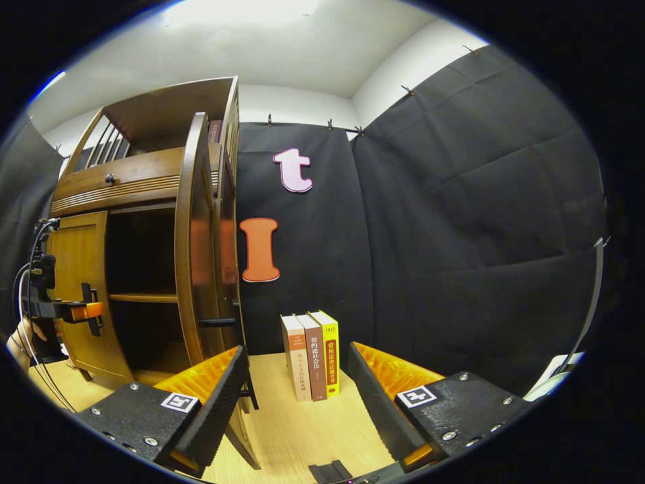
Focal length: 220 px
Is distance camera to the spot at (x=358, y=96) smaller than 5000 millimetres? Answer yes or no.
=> Yes
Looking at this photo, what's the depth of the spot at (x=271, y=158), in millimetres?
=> 1088 millimetres
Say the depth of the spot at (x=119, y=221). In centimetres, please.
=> 37.9 centimetres
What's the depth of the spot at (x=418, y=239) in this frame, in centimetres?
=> 89.6 centimetres
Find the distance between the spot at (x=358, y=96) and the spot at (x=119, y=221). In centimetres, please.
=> 276.6 centimetres
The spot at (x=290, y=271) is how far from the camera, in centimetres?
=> 101.0 centimetres
